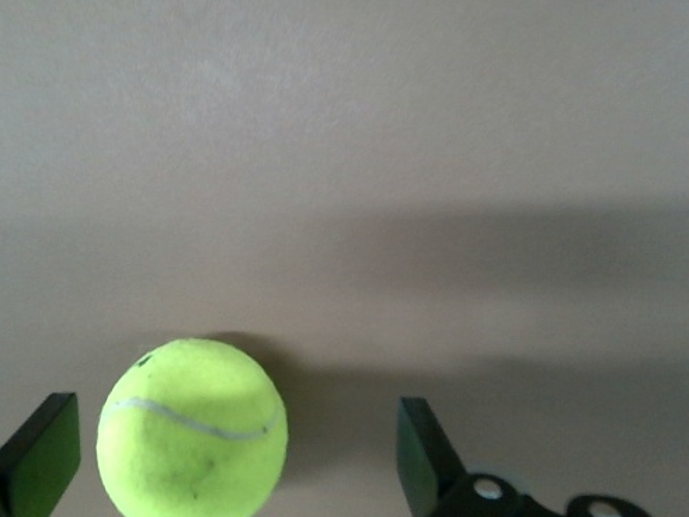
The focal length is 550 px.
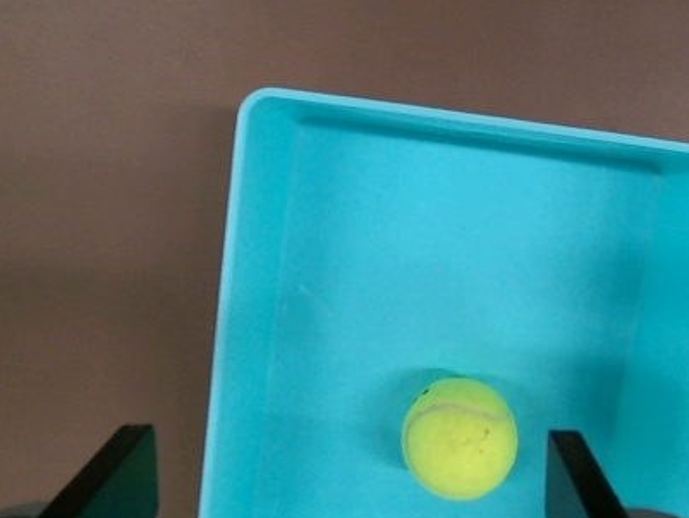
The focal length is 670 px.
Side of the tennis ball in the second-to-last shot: left.
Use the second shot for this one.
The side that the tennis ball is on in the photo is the right.
